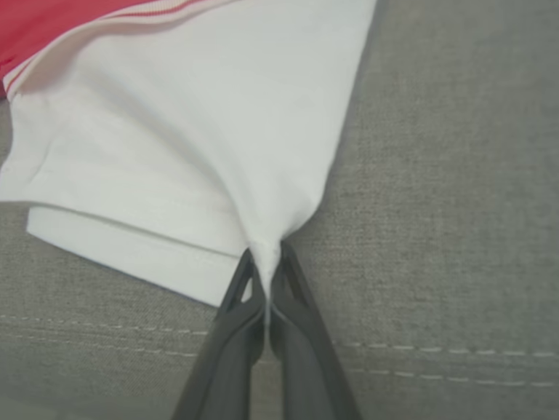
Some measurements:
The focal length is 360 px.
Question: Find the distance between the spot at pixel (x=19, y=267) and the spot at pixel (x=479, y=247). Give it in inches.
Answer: The distance is about 5.8 inches.

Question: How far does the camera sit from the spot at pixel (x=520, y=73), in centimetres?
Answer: I'd say 9.0 centimetres.

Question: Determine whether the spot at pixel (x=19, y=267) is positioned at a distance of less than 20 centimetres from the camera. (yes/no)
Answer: Yes.

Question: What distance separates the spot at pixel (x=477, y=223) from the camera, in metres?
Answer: It's about 0.083 metres away.

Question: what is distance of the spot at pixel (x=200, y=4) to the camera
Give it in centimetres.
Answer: The spot at pixel (x=200, y=4) sits about 12.0 centimetres away.

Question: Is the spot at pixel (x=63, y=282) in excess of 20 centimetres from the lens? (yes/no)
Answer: No.

